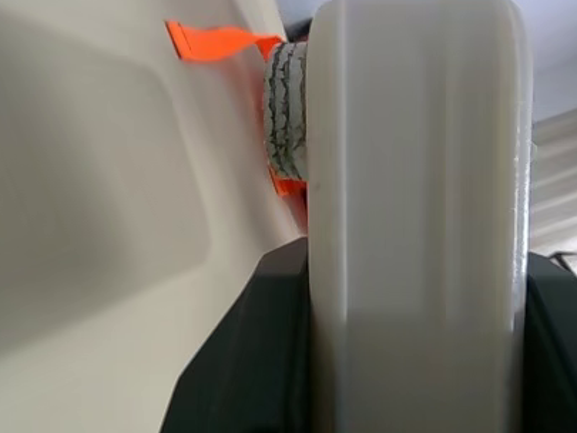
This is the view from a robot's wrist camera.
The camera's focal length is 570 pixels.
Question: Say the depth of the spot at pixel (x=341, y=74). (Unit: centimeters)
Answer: 6.9 centimeters

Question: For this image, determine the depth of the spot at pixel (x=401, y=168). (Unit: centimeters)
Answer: 6.7 centimeters

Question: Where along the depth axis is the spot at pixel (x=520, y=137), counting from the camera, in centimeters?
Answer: 6.5 centimeters

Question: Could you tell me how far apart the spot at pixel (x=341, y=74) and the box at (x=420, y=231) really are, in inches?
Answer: 0.9 inches

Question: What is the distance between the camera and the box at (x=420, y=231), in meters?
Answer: 0.066 meters

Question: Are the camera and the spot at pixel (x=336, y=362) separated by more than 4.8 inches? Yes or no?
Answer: no

